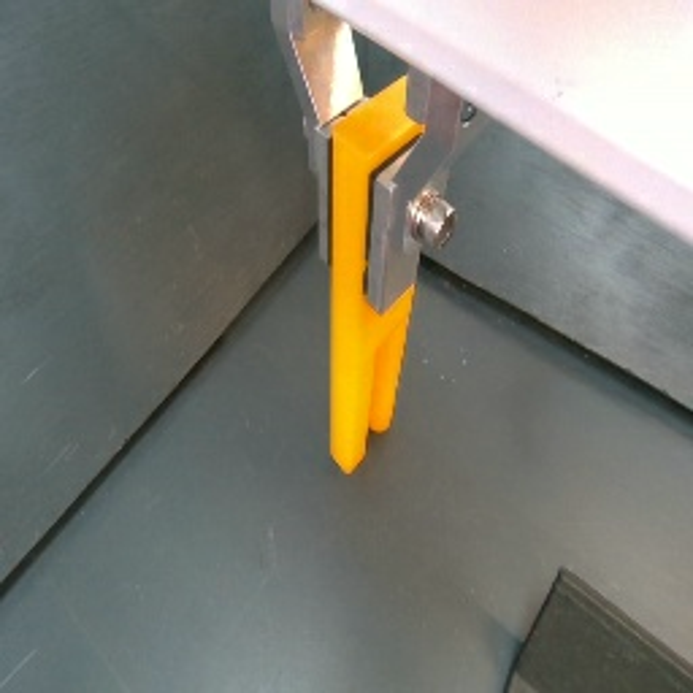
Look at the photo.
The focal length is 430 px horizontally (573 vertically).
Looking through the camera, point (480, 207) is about 0.281 m away.
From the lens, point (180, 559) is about 0.211 m away.
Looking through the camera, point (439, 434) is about 0.242 m away.
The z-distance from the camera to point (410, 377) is 0.261 m.
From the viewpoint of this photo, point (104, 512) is 0.222 m away.
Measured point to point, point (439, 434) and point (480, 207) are 0.120 m apart.
